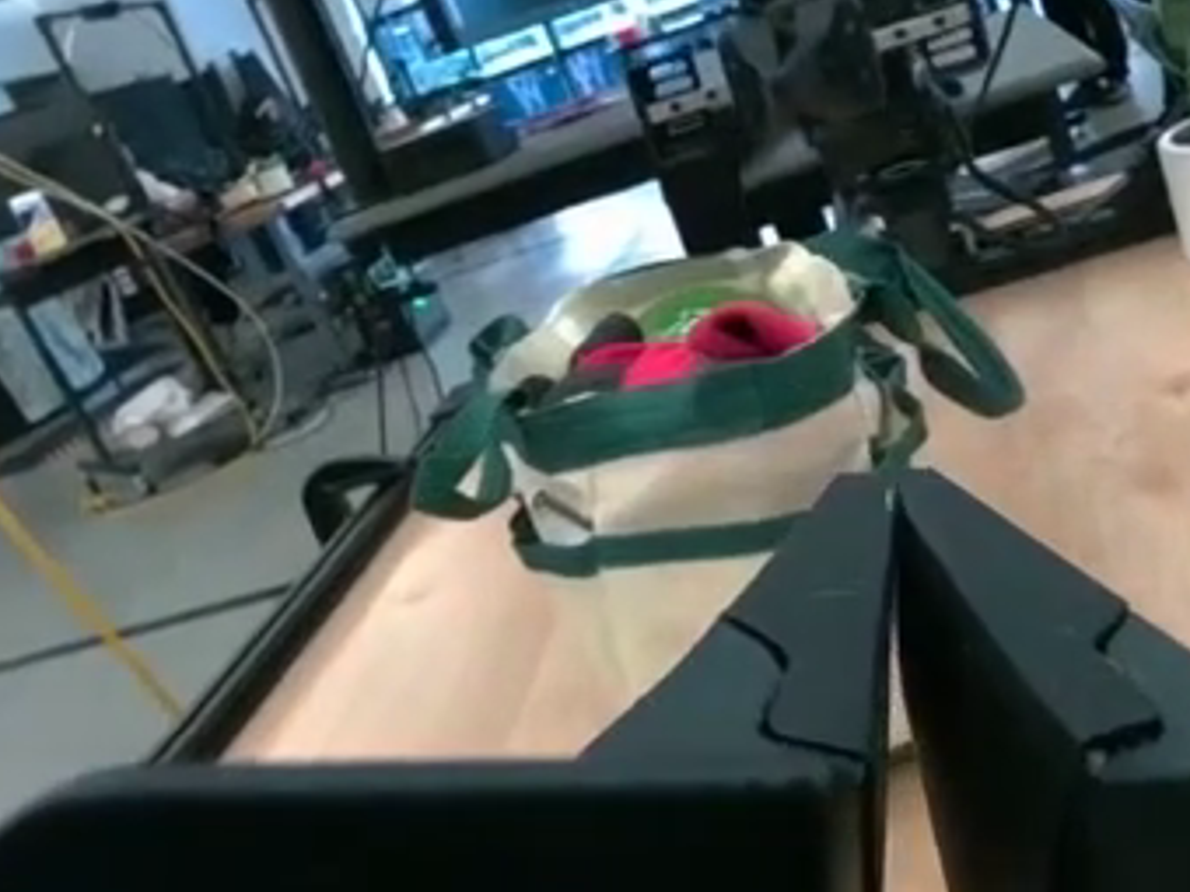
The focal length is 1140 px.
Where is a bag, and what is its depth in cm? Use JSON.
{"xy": [663, 477], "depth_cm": 31.8}
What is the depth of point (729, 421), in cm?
30.9
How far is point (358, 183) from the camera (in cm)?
117.4
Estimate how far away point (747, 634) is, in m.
0.071
